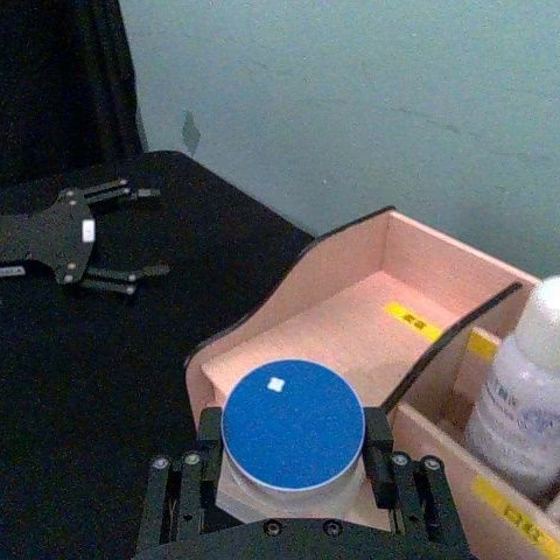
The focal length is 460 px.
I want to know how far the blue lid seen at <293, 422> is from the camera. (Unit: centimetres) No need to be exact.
Around 15 centimetres.
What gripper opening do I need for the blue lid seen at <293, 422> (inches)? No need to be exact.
Around 2 inches, I'd say.
